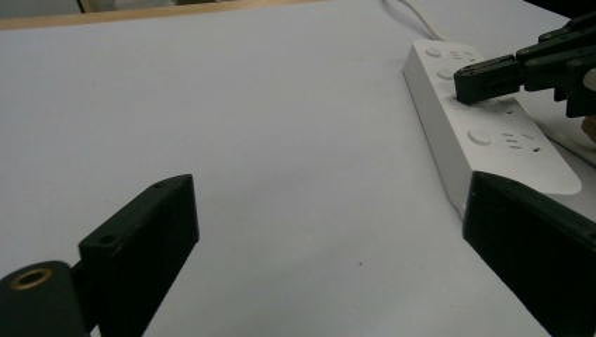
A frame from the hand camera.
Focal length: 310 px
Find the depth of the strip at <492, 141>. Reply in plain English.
Approximately 0.204 m.
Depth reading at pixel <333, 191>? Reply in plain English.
Its depth is about 0.203 m.
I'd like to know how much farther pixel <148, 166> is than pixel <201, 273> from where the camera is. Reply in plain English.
0.048 m behind.
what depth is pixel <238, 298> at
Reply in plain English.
It's roughly 0.150 m from the lens.
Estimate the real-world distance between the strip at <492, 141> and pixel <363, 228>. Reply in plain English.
I'd say 0.108 m.
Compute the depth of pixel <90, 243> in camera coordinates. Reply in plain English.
I'd estimate 0.062 m.
